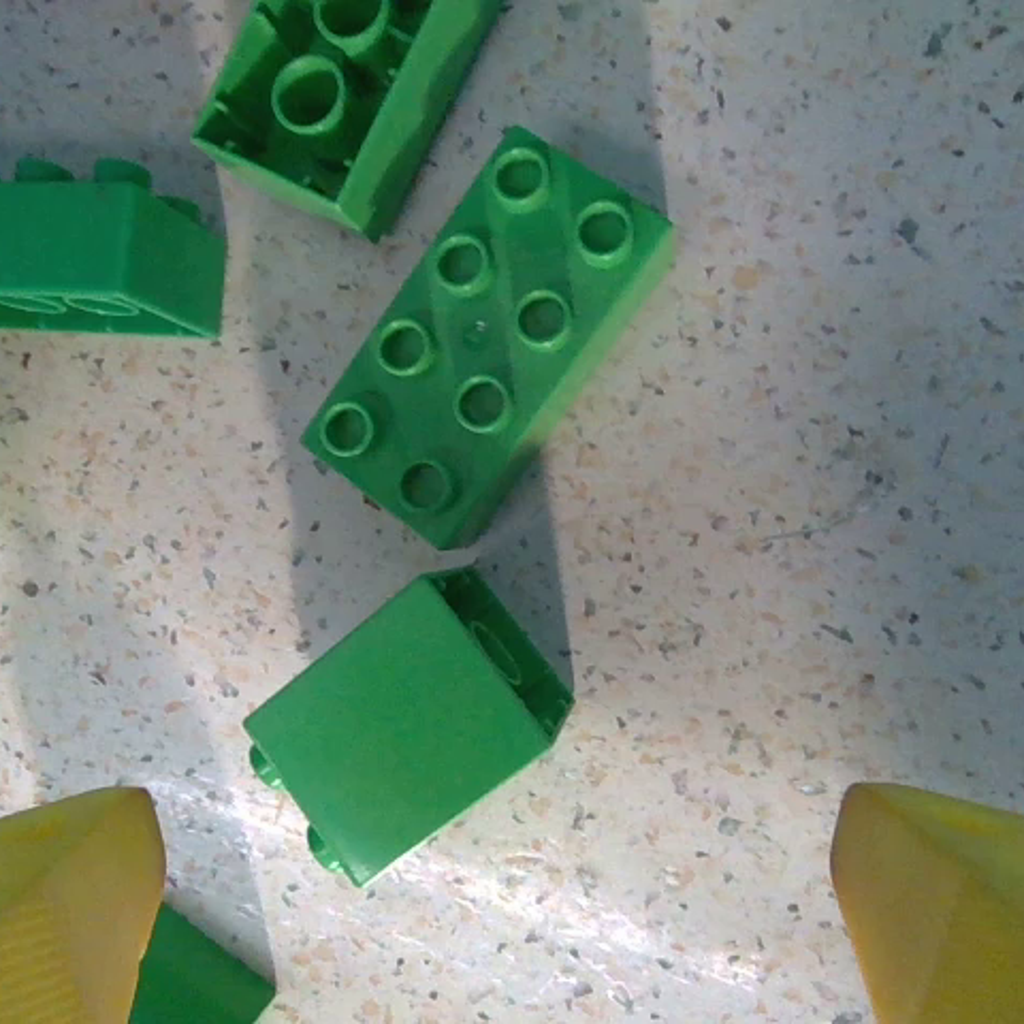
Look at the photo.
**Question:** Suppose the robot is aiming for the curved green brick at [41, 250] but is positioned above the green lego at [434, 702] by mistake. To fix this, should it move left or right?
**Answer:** Left

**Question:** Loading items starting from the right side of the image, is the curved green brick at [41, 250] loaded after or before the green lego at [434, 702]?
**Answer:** After

